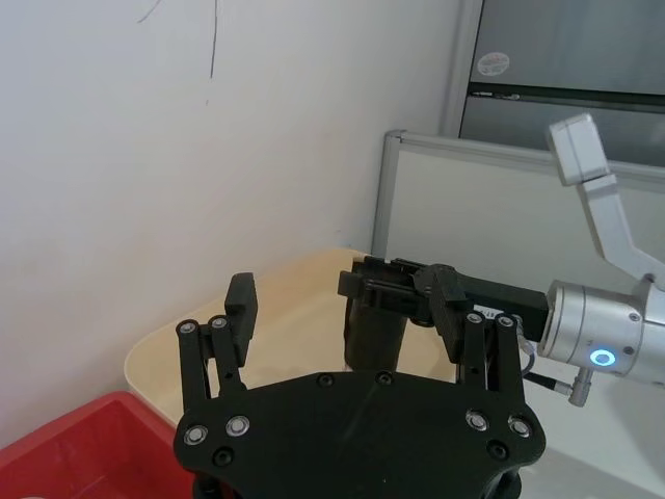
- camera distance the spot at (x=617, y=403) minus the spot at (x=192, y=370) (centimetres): 36.2
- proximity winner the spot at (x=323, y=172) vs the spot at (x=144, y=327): spot at (x=144, y=327)
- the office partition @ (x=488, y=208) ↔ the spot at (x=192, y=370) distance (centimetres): 62.3
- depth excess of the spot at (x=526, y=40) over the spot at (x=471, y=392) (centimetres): 65.4
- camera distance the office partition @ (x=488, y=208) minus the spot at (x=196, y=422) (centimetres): 55.5
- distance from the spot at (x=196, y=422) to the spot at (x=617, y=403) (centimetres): 56.9
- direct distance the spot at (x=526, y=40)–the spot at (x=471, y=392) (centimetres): 85.7
